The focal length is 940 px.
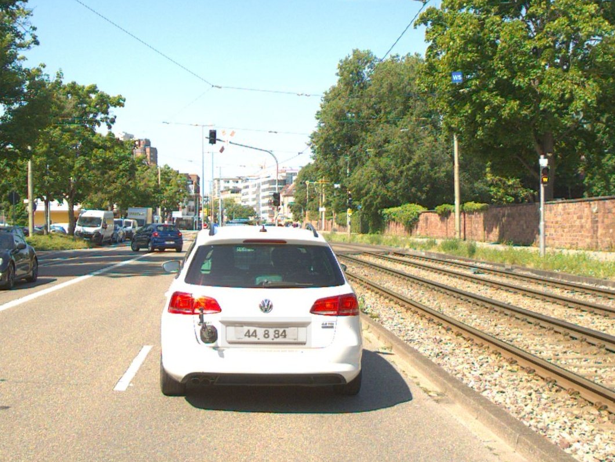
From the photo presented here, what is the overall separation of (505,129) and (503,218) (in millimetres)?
6155

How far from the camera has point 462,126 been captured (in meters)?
44.4

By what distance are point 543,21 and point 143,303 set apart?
3330 centimetres

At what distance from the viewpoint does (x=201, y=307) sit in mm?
7260

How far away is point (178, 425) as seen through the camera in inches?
278

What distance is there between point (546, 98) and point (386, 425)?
3571cm

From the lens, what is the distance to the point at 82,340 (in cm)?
1152

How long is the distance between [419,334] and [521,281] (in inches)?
493

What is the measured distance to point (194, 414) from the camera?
733cm

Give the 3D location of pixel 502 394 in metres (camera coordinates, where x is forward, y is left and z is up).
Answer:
(8.31, -1.71, -1.37)

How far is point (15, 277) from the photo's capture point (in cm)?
2307

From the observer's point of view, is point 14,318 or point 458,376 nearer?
point 458,376

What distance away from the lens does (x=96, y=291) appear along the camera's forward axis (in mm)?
20103

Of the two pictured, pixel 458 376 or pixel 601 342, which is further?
pixel 601 342

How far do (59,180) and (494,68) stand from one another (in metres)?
31.1

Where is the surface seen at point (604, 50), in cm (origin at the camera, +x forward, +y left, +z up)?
(4038, -1258, 728)

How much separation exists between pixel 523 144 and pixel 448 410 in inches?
1677

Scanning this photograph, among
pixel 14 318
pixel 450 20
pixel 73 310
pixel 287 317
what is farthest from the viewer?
pixel 450 20

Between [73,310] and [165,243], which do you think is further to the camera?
[165,243]

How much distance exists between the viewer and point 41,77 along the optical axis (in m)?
45.6

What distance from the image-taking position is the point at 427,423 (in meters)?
7.16

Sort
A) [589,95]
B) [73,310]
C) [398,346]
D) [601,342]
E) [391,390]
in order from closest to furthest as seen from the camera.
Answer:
[391,390] < [398,346] < [601,342] < [73,310] < [589,95]

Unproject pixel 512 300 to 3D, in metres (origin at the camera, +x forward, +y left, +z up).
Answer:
(18.93, -4.08, -1.31)
